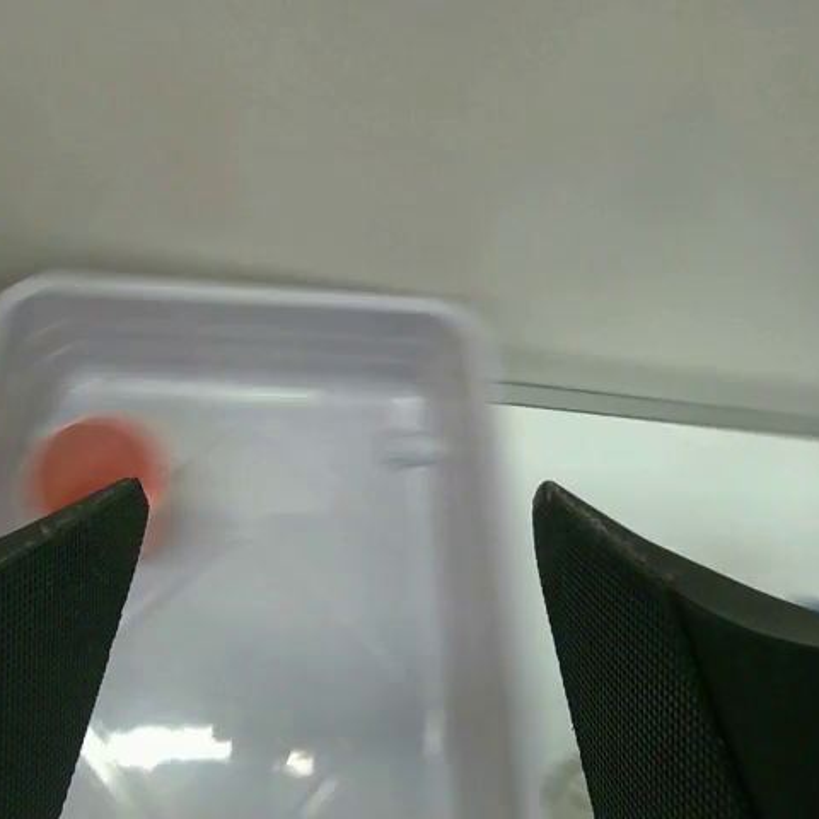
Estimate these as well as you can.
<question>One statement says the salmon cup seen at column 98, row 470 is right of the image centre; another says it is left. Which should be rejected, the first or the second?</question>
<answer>The first.</answer>
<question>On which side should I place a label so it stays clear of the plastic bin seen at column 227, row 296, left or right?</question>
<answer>Right.</answer>
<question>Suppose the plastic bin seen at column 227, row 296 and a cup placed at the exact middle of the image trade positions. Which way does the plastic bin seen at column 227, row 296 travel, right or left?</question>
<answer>Right.</answer>
